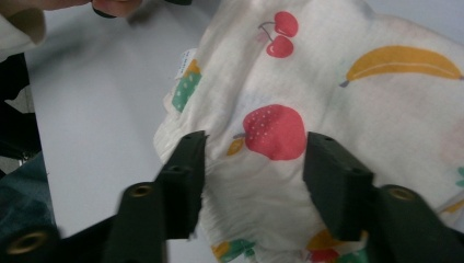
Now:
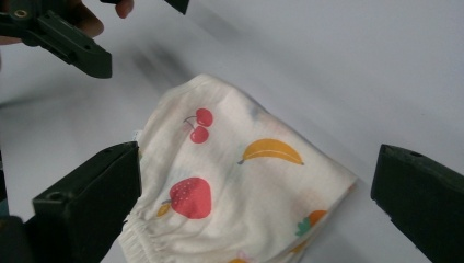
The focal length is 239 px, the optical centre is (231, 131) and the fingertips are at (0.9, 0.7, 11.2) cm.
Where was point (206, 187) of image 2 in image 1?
[294, 118]
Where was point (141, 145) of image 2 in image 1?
[200, 60]
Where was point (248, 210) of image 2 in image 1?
[363, 150]
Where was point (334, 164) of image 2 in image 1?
out of view
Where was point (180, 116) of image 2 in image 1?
[253, 20]
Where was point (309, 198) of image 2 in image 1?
out of view
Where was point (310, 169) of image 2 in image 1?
out of view
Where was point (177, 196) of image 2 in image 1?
[253, 130]
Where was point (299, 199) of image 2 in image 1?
[456, 133]
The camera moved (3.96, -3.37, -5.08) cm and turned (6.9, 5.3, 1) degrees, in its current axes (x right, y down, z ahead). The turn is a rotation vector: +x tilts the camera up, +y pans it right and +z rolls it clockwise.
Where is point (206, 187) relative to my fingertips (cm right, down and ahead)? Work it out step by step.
In image 1: (294, 118)
Lens distortion: small
Without the rotation = (294, 118) rotated by (-6.9, -5.3, -1) degrees = (271, 146)
Parallax in x = 271 - 206 = 65 px
Pixels from centre = 271 - 231 = 40 px
Depth = (focal length × move right - pixels from centre × move ahead) / parallax = (239 × 3.96 - 40 × (-5.08)) / 65 = (946.44 - (-203.2)) / 65 = 1149.64 / 65 = 17.7 cm
Right of the camera = (x - centre x) × depth / focal length = (206 - 231) × 17.7 / 239 = -1.9 cm
Down from the camera = (y - centre y) × depth / focal length = (187 - 131) × 17.7 / 239 = 4.1 cm
Offset = (right, down, depth) - fingertips = (-1.9, 4.1, 17.7) - (0.9, 0.7, 11.2) = (-2.8, 3.4, 6.5) cm
Between the fingers? no
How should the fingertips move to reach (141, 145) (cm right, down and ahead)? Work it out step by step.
In image 1: (200, 60)
Lens distortion: small
Without the rotation = (200, 60) rotated by (-6.9, -5.3, -1) degrees = (177, 90)
Parallax in y = 90 - 145 = -55 px
Pixels from centre = 90 - 131 = -41 px
Depth = (focal length × move down - pixels from centre × move ahead) / parallax = (239 × (-3.37) - (-41) × (-5.08)) / (-55) = (-805.43 - 208.28) / (-55) = -1013.71 / (-55) = 18.4 cm
Right of the camera = (x - centre x) × depth / focal length = (141 - 231) × 18.4 / 239 = -6.9 cm
Down from the camera = (y - centre y) × depth / focal length = (145 - 131) × 18.4 / 239 = 1.1 cm
Offset = (right, down, depth) - fingertips = (-6.9, 1.1, 18.4) - (0.9, 0.7, 11.2) = (-7.8, 0.4, 7.2) cm
Between the fingers? no
